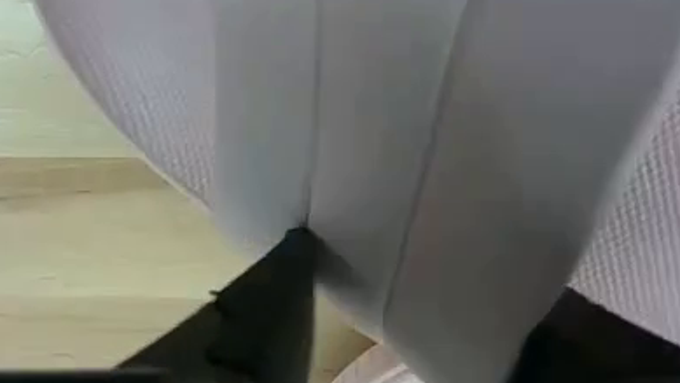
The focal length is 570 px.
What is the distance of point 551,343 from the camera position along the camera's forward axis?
0.068 m

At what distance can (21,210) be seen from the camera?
0.160 metres

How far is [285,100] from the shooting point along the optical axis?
119mm

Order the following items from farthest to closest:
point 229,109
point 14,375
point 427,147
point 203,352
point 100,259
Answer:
point 100,259 > point 229,109 > point 427,147 > point 203,352 > point 14,375

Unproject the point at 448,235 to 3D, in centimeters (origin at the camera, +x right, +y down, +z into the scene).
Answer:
(1.9, 0.8, 10.2)

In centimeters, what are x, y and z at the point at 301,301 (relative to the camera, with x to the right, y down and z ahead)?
(-0.6, 1.6, 8.3)

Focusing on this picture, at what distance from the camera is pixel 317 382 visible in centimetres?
18.2

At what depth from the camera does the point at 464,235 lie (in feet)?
0.329

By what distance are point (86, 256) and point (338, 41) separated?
0.345 feet

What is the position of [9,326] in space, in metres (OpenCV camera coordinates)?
(-0.106, 0.043, 0.181)

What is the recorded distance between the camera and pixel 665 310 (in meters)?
0.149

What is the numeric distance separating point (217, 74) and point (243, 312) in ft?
0.226

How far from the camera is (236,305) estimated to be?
2.90 inches

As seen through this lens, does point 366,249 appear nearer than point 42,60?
Yes

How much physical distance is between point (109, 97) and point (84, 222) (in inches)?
1.81

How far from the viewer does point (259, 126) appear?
124mm

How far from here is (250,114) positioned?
0.124 meters

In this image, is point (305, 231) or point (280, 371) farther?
point (305, 231)

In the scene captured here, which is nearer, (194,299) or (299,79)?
(299,79)

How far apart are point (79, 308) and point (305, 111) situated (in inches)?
4.25

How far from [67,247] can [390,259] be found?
106 mm

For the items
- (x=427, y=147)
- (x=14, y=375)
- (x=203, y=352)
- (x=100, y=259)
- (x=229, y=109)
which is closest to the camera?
(x=14, y=375)
